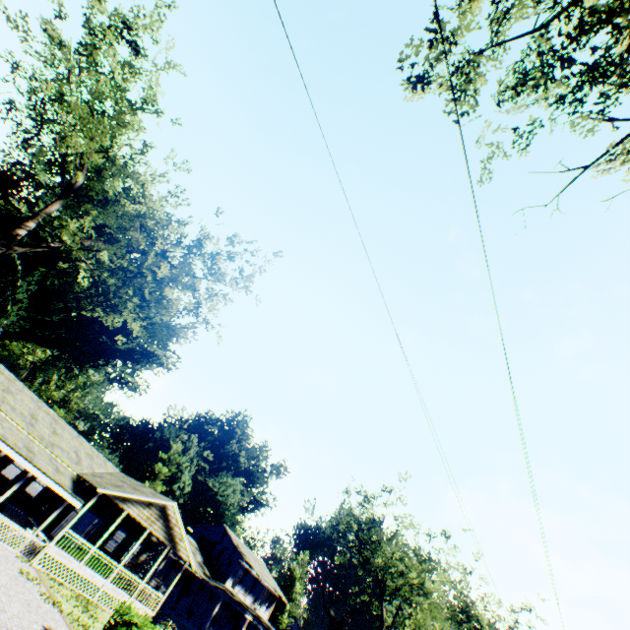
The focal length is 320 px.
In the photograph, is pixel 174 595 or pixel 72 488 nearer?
pixel 72 488

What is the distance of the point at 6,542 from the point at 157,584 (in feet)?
59.0

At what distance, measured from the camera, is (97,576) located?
67.9ft

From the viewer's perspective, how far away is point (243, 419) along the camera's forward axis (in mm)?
64312

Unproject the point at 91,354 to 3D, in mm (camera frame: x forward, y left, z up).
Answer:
(55750, 39635, -7056)

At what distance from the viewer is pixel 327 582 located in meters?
79.4

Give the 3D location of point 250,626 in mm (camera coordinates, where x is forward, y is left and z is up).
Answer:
(38500, 7880, -38079)

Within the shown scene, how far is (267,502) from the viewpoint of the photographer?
58.9m

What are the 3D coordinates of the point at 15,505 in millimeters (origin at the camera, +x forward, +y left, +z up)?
(21578, 20533, -13048)

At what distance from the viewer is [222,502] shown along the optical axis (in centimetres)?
5119

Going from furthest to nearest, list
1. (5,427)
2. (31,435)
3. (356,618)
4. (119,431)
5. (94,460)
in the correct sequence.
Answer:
(356,618) > (119,431) > (94,460) > (31,435) > (5,427)

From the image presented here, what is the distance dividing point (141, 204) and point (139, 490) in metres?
21.1

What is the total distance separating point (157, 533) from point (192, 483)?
36435 mm

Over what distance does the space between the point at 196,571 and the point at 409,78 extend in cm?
4299

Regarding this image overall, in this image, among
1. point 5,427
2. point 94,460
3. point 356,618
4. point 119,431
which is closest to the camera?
point 5,427

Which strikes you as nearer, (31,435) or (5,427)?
(5,427)

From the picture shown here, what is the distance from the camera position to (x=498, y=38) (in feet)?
30.3

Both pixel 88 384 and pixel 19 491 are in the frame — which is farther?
pixel 88 384

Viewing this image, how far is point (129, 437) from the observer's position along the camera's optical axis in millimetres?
59000

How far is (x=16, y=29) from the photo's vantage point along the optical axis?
11469 mm

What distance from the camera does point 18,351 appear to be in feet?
205

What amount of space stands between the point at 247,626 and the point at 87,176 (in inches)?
1978

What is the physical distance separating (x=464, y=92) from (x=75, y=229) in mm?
16894
